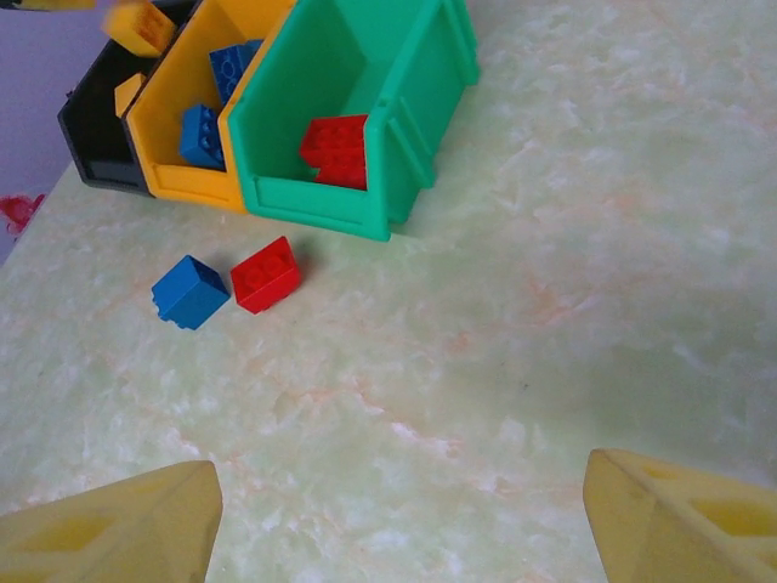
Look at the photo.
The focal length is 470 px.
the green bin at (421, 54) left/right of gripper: right
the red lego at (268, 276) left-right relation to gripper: left
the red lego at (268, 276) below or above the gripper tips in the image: above
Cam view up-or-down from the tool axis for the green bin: up
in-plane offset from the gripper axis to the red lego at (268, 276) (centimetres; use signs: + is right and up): [-8.5, -5.2]
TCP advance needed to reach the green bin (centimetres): 23.9
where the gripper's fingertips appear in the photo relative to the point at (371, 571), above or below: above
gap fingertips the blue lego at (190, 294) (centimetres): 28.1
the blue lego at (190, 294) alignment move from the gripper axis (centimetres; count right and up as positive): [-14.4, -6.8]
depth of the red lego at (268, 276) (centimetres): 32.1
